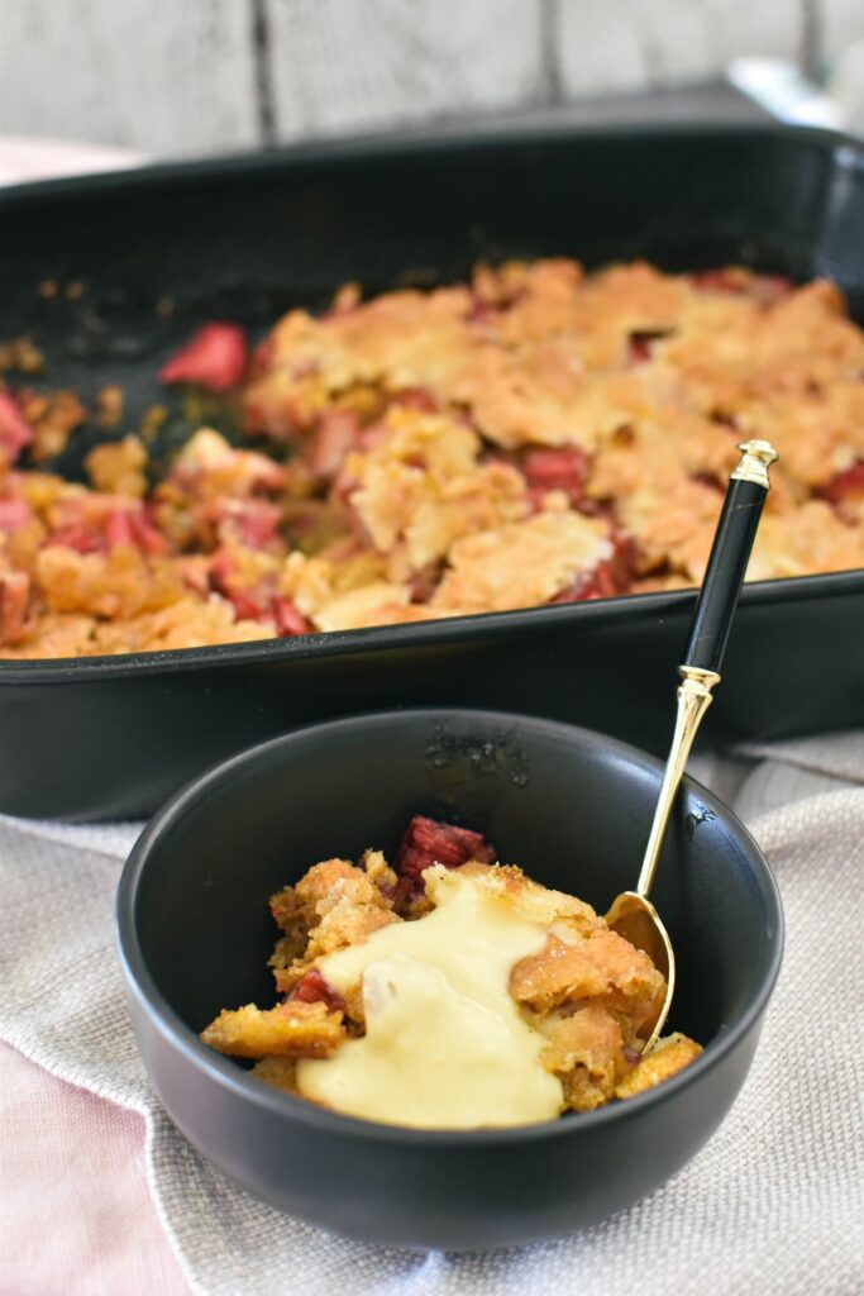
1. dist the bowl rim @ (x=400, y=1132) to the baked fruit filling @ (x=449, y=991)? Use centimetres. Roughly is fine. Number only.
4
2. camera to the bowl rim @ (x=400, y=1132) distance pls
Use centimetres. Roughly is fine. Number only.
42
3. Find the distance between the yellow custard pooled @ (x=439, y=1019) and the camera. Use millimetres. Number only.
448
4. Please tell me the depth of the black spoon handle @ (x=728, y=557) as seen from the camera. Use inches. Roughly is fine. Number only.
20
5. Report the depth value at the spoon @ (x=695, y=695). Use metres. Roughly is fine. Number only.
0.50
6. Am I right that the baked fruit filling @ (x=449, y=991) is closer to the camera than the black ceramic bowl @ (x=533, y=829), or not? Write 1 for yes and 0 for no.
1
